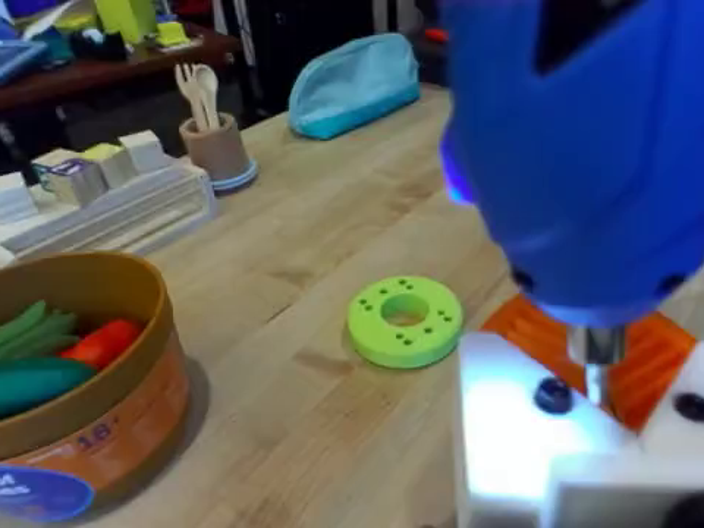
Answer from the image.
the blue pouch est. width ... 3.9 inches
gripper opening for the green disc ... 3.3 inches
